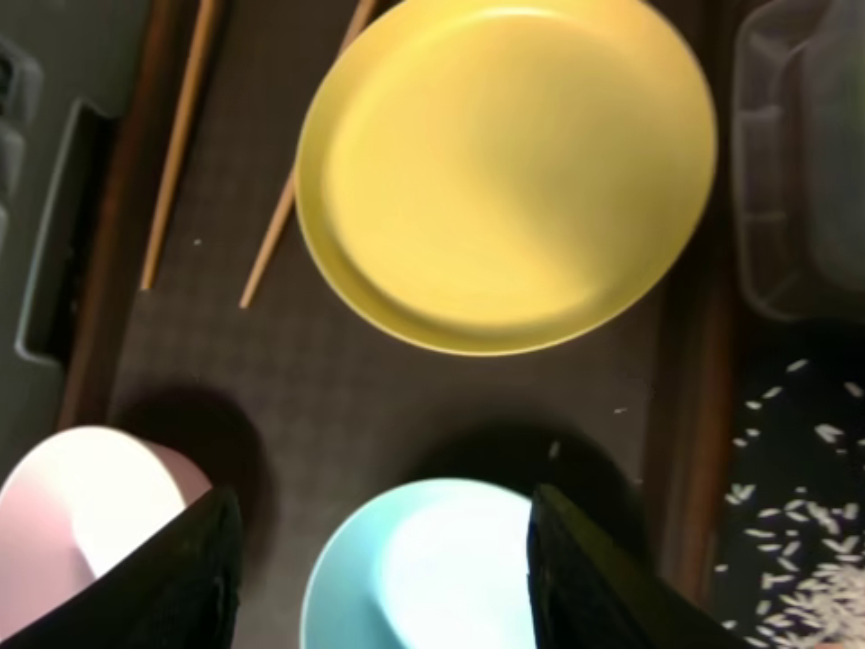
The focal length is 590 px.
- Quick question: does the light blue bowl @ [415, 586] need to move left to line up with the motionless gripper?
- Yes
- Does going left move the gripper away from the yellow plate @ [509, 145]?
- Yes
- Assess: does a 10cm forward motion of the gripper leave the fingertips short of the yellow plate @ [509, 145]?
- Yes
- Which way, up or down in the image, would the light blue bowl @ [415, 586] have to slide to end up at the yellow plate @ [509, 145]?
- Up
